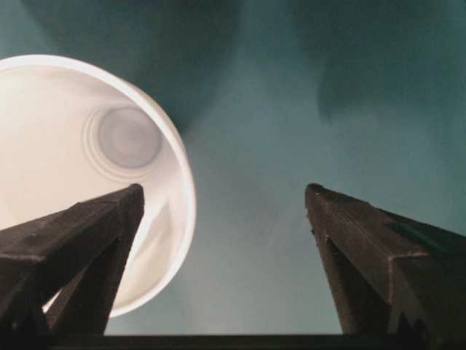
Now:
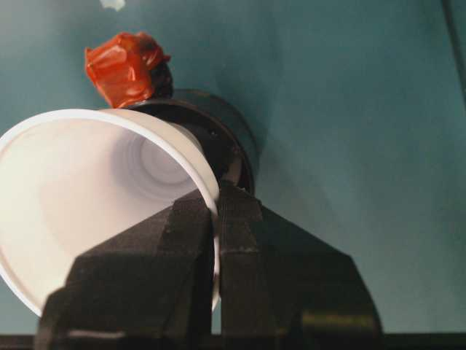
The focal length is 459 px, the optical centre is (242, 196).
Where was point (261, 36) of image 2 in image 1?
out of view
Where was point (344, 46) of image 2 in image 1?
out of view
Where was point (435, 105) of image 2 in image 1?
out of view
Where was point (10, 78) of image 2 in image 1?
out of view
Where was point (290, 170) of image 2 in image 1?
out of view
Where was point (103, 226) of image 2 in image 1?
out of view
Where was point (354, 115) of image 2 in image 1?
out of view
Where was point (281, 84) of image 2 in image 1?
out of view
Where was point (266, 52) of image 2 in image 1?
out of view
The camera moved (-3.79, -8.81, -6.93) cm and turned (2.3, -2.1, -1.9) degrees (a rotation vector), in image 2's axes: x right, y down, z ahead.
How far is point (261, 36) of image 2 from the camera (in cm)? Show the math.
Same point in image 1: out of view, so can't triangulate
Estimated depth ≈ 22.9 cm
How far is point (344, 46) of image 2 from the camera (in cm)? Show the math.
Same point in image 1: out of view, so can't triangulate
Estimated depth ≈ 22.8 cm
